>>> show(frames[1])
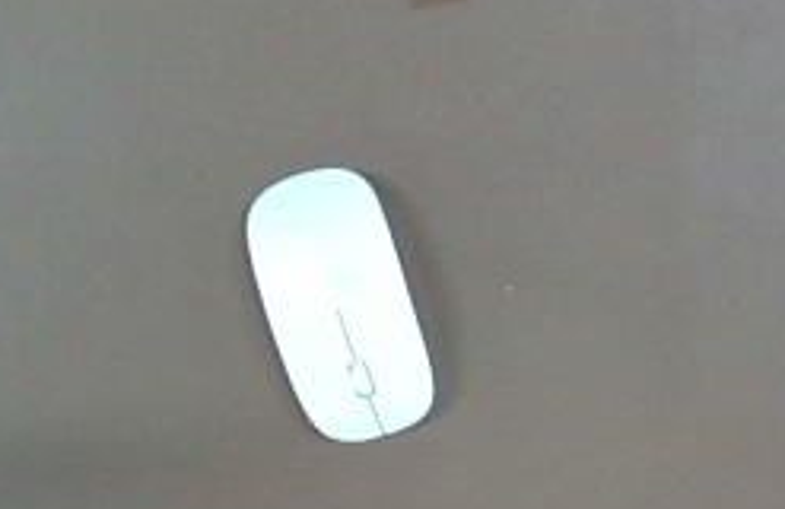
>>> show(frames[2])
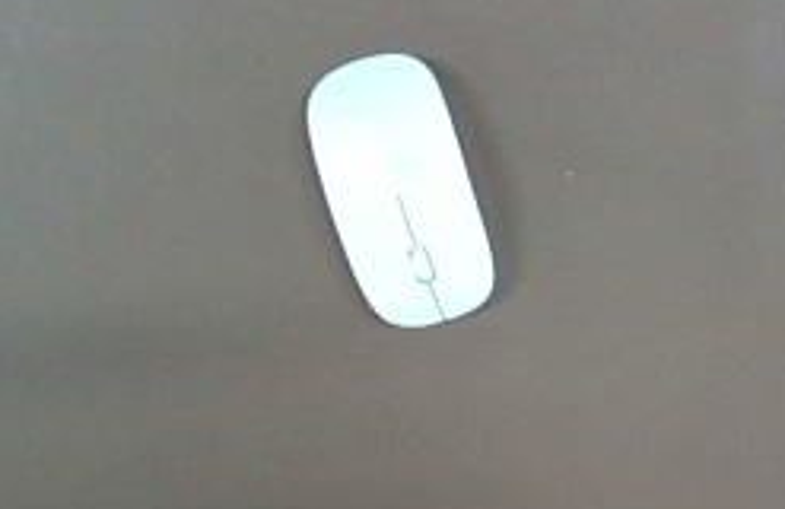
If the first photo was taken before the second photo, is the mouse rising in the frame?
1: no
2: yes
2: yes
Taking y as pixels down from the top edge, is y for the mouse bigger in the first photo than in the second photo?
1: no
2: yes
2: yes
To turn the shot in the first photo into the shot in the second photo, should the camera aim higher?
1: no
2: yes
1: no
